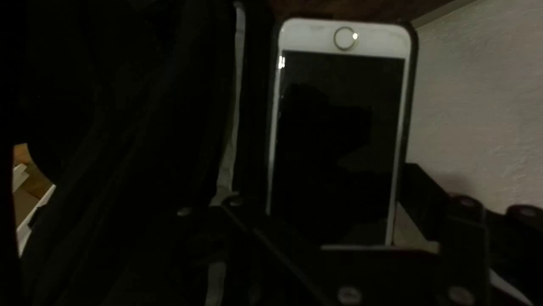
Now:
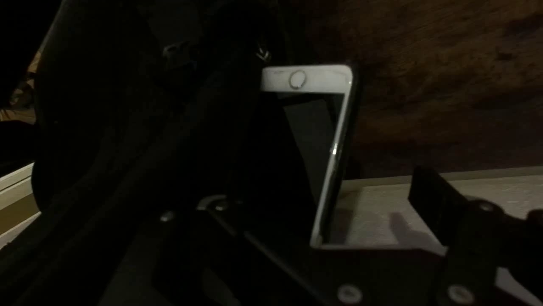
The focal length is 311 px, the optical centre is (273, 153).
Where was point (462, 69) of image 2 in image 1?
out of view
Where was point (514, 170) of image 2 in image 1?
[423, 16]
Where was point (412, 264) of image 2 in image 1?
on the gripper
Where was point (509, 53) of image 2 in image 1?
out of view
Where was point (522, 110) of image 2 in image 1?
out of view
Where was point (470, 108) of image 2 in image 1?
out of view
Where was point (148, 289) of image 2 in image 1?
on the gripper
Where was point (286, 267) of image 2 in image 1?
on the gripper
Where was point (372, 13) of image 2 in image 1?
out of view
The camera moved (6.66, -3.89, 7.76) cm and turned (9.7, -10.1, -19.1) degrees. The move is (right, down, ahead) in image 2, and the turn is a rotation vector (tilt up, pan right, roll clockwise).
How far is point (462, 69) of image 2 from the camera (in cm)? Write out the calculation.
Same point in image 1: out of view, so can't triangulate
Estimated depth ≈ 24.7 cm
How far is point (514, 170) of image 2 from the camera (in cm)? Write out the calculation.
Same point in image 1: (423, 16)
Lens distortion: small
Without the rotation = (423, 16) rotated by (-9.7, 10.1, 19.1) degrees = (520, 131)
Shift in y = 131 - 170 = -39 px
Pixels from centre = 131 - 153 = -22 px
Depth = (focal length × move down - pixels from centre × move ahead) / shift = (311 × (-3.89) - (-22) × 7.76) / (-39) = (-1209.79 - (-170.72)) / (-39) = -1039.07 / (-39) = 26.6 cm
